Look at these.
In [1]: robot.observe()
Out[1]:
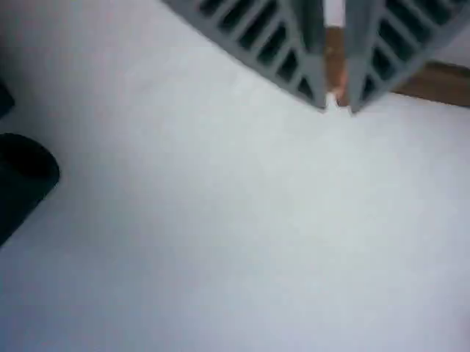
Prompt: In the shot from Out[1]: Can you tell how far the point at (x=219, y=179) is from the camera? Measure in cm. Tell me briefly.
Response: Roughly 20.6 cm from the viewpoint.

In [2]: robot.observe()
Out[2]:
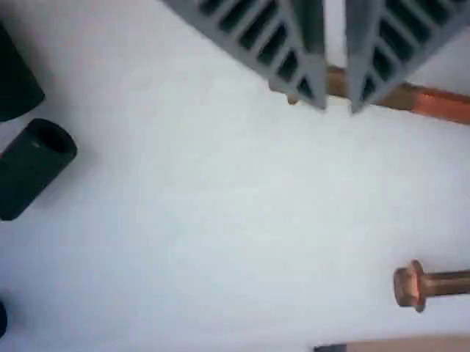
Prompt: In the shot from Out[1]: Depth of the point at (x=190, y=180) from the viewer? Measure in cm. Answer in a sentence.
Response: That's 20.7 cm.

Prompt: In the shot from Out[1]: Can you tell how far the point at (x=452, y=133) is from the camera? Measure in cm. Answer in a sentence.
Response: The point at (x=452, y=133) sits about 20.4 cm away.

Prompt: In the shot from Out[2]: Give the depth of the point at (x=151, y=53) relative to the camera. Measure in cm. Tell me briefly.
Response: Depth: 23.5 cm.

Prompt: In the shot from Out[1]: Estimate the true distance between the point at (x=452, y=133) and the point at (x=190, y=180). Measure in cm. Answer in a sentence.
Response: My estimate is 16.3 cm.

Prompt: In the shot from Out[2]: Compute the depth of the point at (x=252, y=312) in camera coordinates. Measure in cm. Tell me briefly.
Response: About 22.0 cm.

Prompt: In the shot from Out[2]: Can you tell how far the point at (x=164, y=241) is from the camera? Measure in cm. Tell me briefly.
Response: Close to 23.5 cm.

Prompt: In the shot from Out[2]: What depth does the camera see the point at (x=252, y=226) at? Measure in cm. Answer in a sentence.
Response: It's 23.1 cm away.

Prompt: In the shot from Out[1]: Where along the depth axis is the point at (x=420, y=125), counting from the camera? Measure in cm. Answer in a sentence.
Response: It's roughly 20.7 cm from the lens.

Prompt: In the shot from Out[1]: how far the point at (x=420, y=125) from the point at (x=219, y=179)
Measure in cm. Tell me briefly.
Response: Approximately 13.0 cm.

